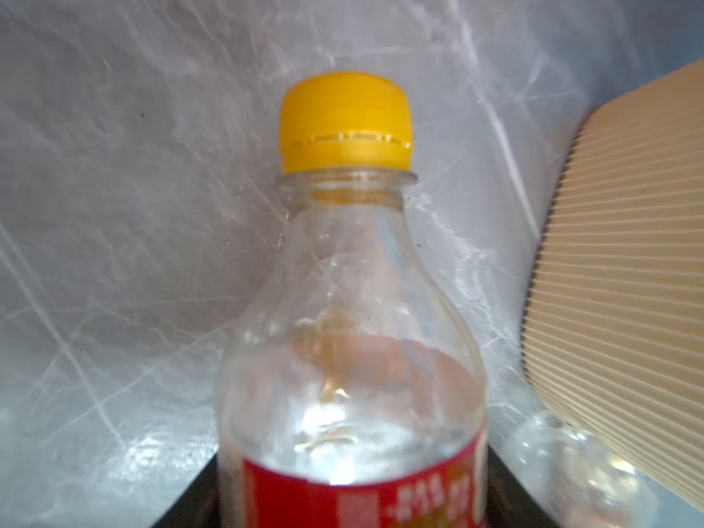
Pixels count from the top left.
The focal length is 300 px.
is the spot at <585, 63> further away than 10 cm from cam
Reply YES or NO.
YES
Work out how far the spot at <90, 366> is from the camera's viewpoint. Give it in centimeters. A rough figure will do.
That's 11 cm.
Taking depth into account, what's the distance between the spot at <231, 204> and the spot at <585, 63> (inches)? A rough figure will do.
9 in
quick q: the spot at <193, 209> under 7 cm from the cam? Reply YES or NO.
NO
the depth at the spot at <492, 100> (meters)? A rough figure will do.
0.16 m from the camera.
